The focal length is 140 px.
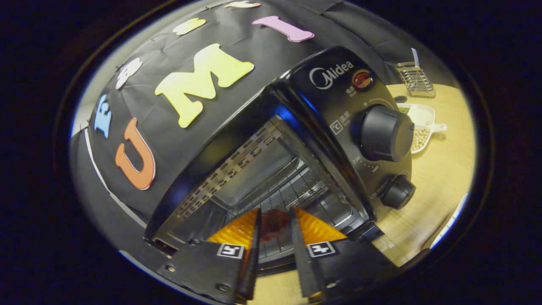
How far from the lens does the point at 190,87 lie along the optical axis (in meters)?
0.380

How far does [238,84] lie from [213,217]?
1.532ft

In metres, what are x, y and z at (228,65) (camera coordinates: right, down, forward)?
(-0.178, -0.390, 0.382)

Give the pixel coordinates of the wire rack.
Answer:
(292,186)

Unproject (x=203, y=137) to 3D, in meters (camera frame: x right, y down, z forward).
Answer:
(-0.245, -0.065, 0.416)

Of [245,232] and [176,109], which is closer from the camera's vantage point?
[245,232]

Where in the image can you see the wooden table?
(440, 178)

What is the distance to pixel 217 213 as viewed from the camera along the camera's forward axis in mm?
277

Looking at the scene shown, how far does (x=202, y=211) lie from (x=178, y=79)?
1.840ft

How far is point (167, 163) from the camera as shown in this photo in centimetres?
40.4

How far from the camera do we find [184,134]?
0.404 metres

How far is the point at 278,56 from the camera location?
0.389 m

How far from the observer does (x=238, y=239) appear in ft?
0.239

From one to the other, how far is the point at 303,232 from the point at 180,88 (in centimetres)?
60.9

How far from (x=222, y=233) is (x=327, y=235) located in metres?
0.077

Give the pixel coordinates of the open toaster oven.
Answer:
(262, 169)

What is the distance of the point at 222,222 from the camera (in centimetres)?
26.1

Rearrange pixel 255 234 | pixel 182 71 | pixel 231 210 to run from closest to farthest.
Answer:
pixel 255 234 → pixel 231 210 → pixel 182 71

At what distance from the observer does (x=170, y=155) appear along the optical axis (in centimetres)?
40.3

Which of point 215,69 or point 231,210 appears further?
point 215,69
